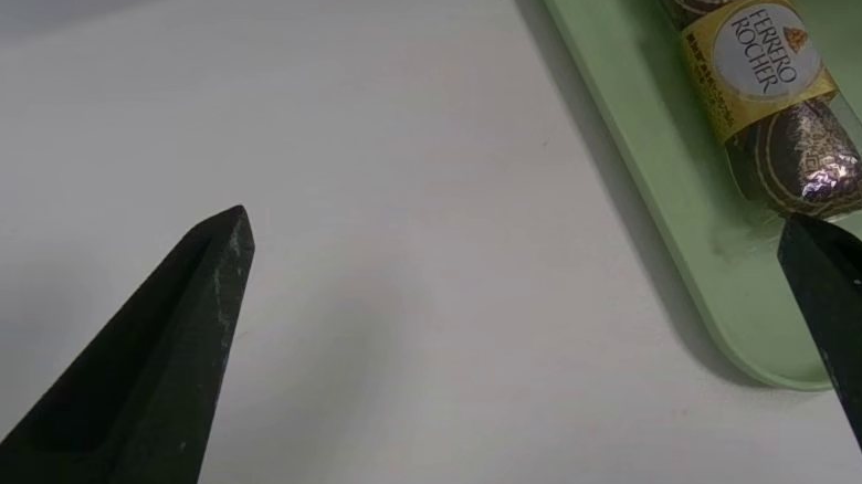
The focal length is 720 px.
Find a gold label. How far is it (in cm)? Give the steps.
Pixel: (752, 54)
Opposite edges: (728, 4), (777, 112)
Size in pixels = sqrt((777 - 728)^2 + (112 - 4)^2) = 119 px
Real size ≈ 4.2 cm
Depth = focal length * real size / size in pixels = 720 * 4.2 / 119 = 25.4 cm
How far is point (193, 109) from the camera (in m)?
0.25
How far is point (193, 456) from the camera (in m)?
0.10
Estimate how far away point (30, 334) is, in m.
0.23
